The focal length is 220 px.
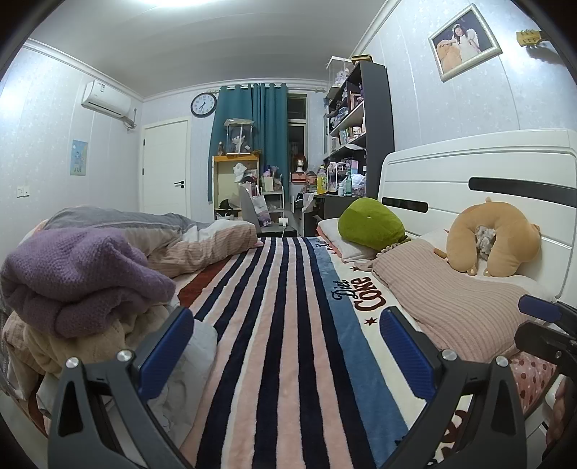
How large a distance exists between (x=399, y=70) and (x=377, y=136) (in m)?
0.645

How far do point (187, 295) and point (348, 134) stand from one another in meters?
2.216

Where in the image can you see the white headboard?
(487, 173)

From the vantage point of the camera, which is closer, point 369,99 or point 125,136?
point 369,99

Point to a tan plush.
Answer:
(510, 240)

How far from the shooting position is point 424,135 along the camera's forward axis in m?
1.117

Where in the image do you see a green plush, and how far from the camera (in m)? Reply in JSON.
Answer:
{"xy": [371, 224], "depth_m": 0.951}

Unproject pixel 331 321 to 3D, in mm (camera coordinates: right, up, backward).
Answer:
(114, -203, -542)

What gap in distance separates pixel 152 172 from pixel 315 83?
299.1cm

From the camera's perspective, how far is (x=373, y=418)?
243mm

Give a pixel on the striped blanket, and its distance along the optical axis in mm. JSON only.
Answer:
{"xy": [281, 325], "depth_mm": 529}

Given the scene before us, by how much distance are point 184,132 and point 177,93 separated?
79.9 centimetres

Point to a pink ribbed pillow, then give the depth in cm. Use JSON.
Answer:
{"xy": [451, 307], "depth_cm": 40.9}

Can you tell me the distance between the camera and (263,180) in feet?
9.650

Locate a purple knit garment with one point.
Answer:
(79, 274)

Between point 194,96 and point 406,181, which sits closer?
point 406,181

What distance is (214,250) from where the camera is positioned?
949mm

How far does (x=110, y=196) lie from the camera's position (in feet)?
7.672

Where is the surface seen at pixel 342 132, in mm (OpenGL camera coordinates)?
(638, 1278, -2257)

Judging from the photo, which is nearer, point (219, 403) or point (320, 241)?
point (219, 403)

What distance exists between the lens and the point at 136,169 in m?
2.934

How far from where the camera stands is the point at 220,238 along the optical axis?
989mm

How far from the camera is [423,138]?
1134 mm
